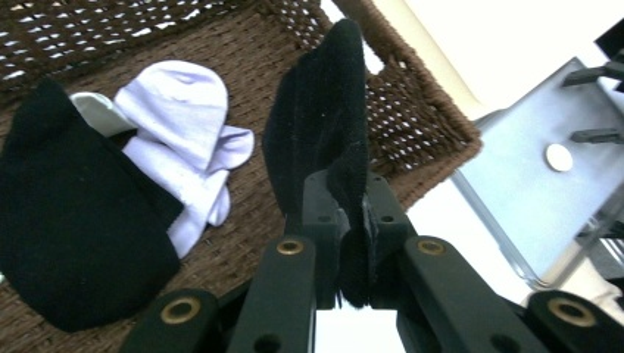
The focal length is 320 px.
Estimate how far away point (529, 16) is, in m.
0.397
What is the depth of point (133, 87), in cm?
25.9
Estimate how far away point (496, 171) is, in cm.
37.0
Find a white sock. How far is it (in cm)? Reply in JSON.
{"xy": [186, 147], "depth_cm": 25.4}
